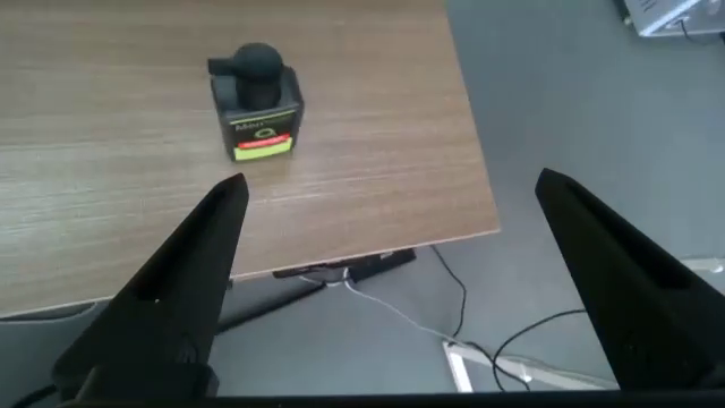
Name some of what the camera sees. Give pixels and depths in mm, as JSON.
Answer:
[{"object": "black bottle", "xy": [257, 101], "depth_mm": 263}]

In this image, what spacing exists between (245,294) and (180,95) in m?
0.810

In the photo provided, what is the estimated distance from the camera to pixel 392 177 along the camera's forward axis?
0.400 m

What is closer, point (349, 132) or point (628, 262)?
point (628, 262)

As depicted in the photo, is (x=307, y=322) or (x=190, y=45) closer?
(x=190, y=45)

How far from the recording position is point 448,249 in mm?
1236

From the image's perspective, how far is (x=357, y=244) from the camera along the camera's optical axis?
0.372 m

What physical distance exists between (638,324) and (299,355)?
1092mm

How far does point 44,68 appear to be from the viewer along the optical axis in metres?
0.327

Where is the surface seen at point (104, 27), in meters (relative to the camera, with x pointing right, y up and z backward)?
(-0.245, 0.166, -0.349)

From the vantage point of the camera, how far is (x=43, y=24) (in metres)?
0.333

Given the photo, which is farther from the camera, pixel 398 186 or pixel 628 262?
pixel 398 186

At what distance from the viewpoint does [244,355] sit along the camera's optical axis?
1024mm

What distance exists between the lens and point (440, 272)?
121.4 cm

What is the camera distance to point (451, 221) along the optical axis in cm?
40.8

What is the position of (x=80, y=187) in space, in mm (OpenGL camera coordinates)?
(-243, 12, -316)

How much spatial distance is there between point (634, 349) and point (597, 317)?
0.046 ft

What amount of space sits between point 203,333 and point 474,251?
1261mm
